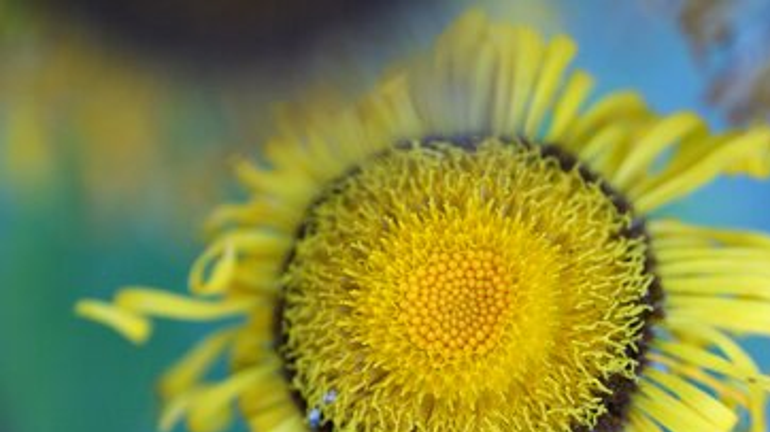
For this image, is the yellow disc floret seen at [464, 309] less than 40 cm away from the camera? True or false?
true
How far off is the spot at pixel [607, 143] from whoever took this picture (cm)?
19.2 cm
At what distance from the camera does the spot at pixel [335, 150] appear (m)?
0.195 m
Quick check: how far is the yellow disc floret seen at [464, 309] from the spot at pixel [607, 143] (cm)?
2.2 cm
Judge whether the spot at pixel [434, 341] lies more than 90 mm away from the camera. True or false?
true
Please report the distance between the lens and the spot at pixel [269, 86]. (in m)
0.191 m
